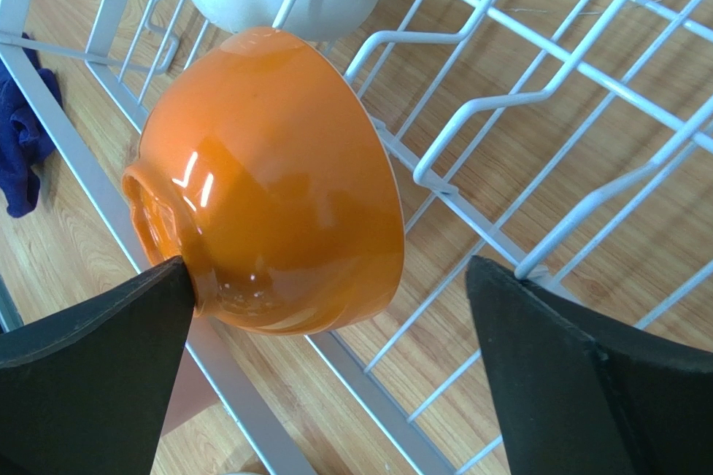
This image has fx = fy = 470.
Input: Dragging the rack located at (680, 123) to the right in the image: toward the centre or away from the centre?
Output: Away from the centre.
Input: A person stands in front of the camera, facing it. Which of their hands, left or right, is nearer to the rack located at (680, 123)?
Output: Left.
